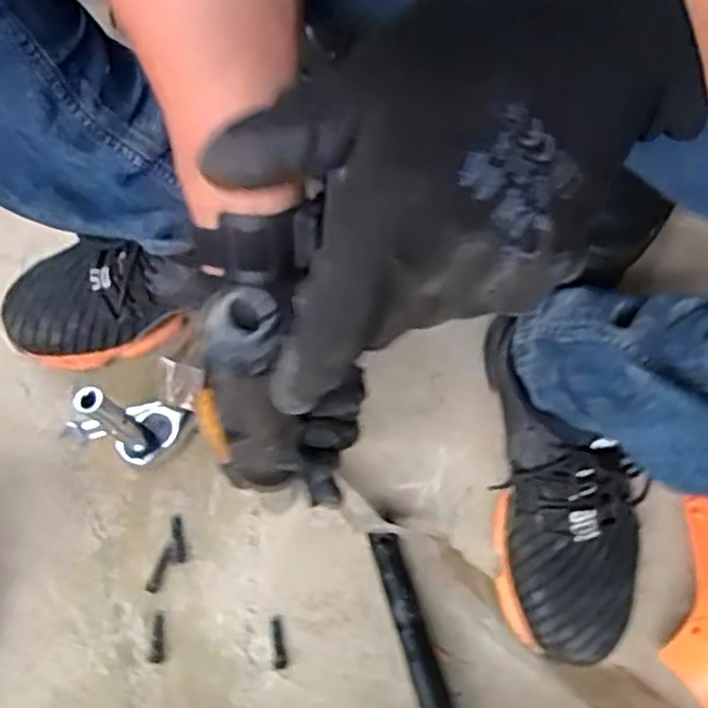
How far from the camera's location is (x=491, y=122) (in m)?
0.20

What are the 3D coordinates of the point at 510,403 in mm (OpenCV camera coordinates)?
(109, 35, 522)

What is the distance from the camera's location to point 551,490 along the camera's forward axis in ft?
1.62

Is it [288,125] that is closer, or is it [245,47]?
[288,125]

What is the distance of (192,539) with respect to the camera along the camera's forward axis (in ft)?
1.89

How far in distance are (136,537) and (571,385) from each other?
348mm

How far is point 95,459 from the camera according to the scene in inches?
23.55

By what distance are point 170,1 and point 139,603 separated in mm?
418

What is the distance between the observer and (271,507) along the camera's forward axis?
579 millimetres

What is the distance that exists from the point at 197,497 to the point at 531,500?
25.7 centimetres

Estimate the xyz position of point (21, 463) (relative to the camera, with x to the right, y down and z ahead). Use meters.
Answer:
(-0.267, 0.089, 0.596)

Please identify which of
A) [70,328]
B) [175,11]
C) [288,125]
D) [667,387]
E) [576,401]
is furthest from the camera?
[70,328]

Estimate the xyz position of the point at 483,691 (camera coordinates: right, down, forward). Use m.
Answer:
(0.094, 0.246, 0.526)

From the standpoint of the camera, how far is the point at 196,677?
1.778 ft

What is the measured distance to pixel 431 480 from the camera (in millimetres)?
589

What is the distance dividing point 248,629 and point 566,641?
0.23 metres

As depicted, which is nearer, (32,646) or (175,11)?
(175,11)

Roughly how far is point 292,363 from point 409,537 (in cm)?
34.9

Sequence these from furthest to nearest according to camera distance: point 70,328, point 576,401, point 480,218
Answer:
point 70,328 > point 576,401 > point 480,218

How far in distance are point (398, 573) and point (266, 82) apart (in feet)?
1.14

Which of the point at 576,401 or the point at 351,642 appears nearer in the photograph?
the point at 576,401

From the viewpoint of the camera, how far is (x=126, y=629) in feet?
1.82

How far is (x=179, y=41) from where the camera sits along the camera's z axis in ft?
1.12
